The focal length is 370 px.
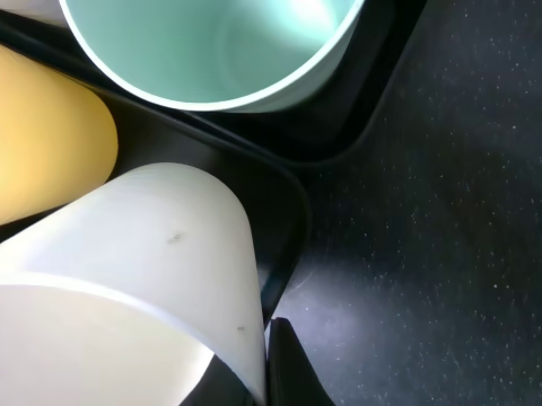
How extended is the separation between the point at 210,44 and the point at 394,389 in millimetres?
172

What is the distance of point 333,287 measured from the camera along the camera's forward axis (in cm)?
16.7

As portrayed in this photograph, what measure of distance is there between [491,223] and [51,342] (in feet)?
0.53

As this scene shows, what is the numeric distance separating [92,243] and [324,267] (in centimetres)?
11.7

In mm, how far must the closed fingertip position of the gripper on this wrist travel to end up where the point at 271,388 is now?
30

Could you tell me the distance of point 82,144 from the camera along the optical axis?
144 mm

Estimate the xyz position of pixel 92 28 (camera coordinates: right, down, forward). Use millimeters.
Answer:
(-43, -42, 88)

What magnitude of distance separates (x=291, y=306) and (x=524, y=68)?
135 millimetres

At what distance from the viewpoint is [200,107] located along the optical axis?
0.268ft

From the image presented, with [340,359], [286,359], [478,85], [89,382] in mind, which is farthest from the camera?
[340,359]

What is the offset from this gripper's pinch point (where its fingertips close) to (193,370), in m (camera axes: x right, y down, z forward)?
(-0.020, 0.013, 0.008)

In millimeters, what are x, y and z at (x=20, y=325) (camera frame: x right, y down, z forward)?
(-62, 30, 89)

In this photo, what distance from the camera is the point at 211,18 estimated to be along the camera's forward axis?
6.06 inches

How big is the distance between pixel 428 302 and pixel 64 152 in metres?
0.16

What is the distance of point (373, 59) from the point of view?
15.3 cm

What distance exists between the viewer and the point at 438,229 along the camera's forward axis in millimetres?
156

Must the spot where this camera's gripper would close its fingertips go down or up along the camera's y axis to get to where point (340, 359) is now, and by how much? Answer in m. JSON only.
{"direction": "down", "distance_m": 0.037}

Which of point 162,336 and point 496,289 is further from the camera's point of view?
point 496,289

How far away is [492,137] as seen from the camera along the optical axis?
5.85 inches

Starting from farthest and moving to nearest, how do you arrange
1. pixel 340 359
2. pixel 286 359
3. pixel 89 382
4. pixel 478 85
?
pixel 340 359 → pixel 478 85 → pixel 89 382 → pixel 286 359

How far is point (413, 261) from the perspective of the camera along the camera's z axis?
160 millimetres

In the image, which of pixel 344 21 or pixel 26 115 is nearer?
pixel 344 21

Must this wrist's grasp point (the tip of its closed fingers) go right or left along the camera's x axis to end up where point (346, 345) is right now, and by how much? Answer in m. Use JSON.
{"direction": "right", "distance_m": 0.037}

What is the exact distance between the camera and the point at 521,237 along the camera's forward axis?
0.495 ft

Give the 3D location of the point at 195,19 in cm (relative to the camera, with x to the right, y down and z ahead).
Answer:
(-3.0, -7.3, 14.7)

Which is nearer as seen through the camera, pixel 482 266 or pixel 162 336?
pixel 162 336

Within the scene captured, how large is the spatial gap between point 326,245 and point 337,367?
0.191 feet
